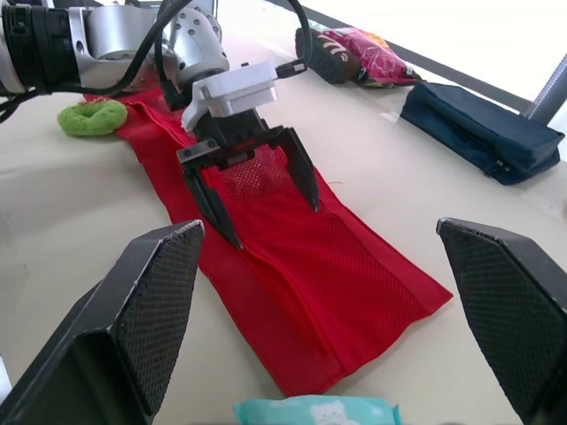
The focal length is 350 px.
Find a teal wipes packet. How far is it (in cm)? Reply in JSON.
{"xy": [306, 409], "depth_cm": 21.2}
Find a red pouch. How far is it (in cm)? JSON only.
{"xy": [317, 292], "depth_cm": 28.4}
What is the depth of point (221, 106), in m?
0.238
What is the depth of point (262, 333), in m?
0.255
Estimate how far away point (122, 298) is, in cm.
6.1
